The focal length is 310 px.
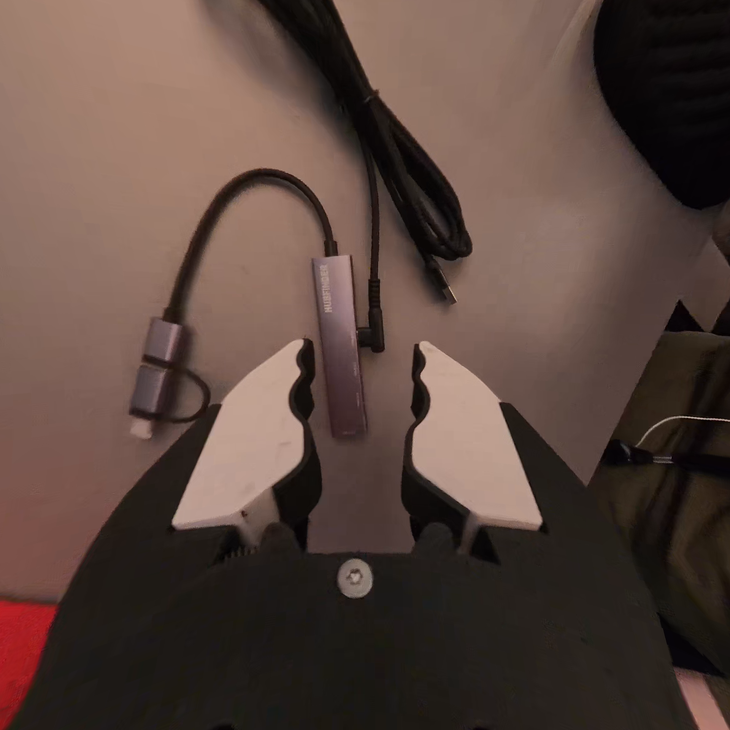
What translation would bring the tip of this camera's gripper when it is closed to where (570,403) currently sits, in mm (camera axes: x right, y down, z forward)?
(171, 41, 110)

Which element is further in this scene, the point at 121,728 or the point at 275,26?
the point at 275,26

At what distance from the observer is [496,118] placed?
0.188 meters

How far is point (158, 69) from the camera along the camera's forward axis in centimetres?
13.6

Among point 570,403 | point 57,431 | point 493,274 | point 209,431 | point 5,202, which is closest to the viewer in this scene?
point 209,431

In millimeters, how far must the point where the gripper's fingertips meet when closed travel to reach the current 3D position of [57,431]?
155

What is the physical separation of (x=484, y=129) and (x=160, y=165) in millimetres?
182

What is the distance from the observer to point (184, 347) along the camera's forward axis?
0.159 m

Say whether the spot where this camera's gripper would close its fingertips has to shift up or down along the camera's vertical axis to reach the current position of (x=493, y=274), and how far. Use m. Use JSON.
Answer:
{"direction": "up", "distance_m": 0.052}

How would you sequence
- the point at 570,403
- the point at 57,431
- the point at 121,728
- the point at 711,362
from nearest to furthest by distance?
1. the point at 121,728
2. the point at 57,431
3. the point at 570,403
4. the point at 711,362

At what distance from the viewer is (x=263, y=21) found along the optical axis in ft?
0.473

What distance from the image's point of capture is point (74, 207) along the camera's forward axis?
0.136 metres

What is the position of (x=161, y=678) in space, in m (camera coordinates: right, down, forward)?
(-0.027, 0.041, 0.040)

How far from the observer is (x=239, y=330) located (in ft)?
0.545

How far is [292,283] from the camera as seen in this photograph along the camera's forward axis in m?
0.170

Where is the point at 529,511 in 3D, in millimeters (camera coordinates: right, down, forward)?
(34, 30, 63)

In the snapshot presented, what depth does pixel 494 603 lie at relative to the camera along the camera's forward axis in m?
0.047

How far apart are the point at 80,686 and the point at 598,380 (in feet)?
1.058

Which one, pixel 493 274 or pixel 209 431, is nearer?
pixel 209 431

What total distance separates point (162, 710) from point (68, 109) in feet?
0.665

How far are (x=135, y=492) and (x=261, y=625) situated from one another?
43 mm

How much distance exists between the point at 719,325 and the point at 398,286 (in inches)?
25.39

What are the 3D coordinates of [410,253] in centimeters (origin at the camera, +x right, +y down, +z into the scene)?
(2.8, -6.8, 18.8)

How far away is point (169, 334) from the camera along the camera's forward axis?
0.486 ft

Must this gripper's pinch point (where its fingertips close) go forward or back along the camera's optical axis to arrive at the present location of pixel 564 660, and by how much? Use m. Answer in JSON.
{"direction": "back", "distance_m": 0.102}

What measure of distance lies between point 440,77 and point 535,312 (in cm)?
15.8
